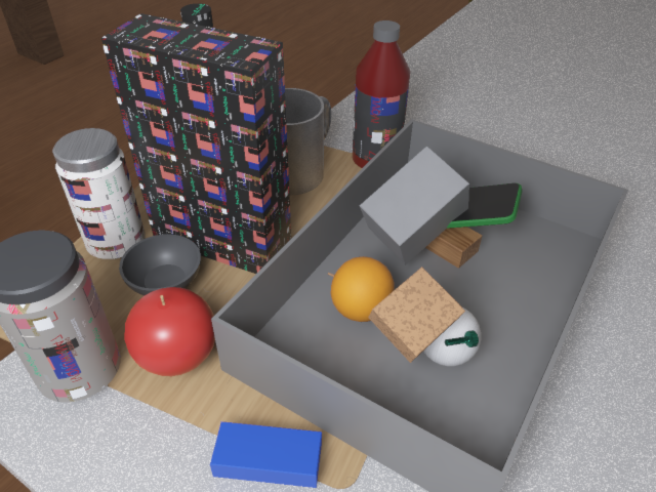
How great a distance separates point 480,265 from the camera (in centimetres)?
65.2

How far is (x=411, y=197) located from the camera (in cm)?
58.2

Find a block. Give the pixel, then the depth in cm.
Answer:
[267, 454], 46.9 cm

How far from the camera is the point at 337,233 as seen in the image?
0.660 meters

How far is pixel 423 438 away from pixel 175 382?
0.784 ft

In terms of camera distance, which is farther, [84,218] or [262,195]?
[84,218]

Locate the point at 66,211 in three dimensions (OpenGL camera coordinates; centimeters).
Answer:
(-89.6, 11.7, -202.1)

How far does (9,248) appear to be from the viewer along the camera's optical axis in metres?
0.459

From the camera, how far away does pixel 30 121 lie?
243.2cm

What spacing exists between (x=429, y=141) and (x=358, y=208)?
0.447 ft

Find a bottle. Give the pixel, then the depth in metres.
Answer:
(379, 93), 0.703 metres

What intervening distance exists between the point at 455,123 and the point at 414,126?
0.164 metres

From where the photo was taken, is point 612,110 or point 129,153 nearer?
point 612,110

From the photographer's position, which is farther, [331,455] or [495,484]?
[331,455]

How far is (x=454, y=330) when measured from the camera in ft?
1.705

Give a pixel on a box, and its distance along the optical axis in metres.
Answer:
(206, 134), 0.537 metres

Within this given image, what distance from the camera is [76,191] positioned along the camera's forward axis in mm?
585

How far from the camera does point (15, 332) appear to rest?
0.454 meters

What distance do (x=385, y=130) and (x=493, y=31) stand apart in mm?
511

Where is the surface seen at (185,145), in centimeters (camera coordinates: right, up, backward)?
(-13.5, 9.5, -55.7)
